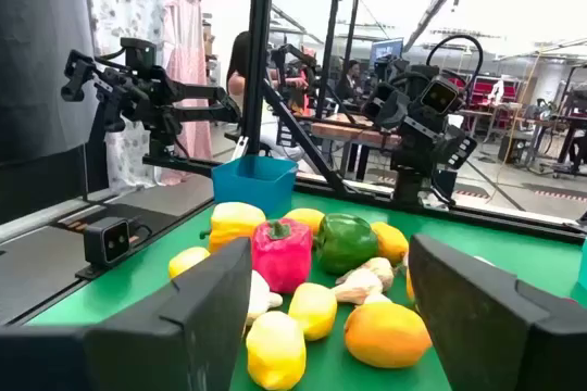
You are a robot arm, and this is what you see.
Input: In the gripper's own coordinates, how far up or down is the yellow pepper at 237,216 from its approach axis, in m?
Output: Down by 0.13 metres
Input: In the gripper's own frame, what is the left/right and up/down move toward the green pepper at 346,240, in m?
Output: Right by 0.06 metres / down by 0.16 metres
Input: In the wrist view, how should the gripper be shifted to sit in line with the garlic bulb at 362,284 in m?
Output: Right by 0.07 metres / down by 0.18 metres
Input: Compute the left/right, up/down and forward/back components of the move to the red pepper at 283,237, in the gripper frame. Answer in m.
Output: Left by 0.02 metres / down by 0.13 metres / forward by 0.27 metres
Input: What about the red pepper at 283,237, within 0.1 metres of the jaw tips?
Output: No
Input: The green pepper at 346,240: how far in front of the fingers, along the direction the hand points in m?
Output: About 0.31 metres
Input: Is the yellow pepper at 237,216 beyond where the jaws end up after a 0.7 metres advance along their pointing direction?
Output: No
